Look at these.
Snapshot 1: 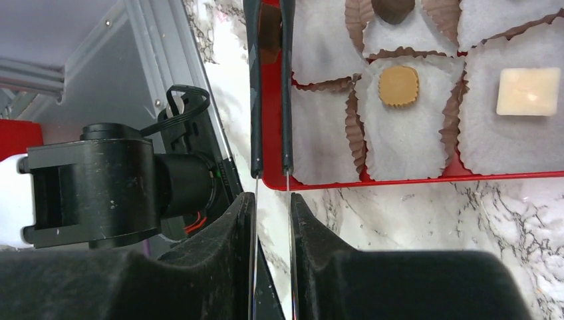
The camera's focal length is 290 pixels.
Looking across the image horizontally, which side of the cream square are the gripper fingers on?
Left
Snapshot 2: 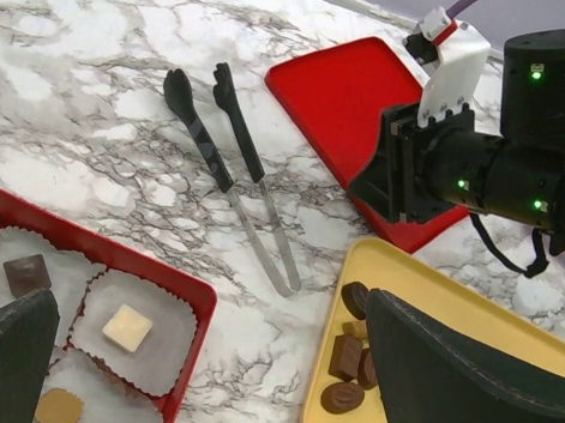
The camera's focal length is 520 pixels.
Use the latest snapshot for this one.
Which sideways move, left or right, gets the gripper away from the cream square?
Right
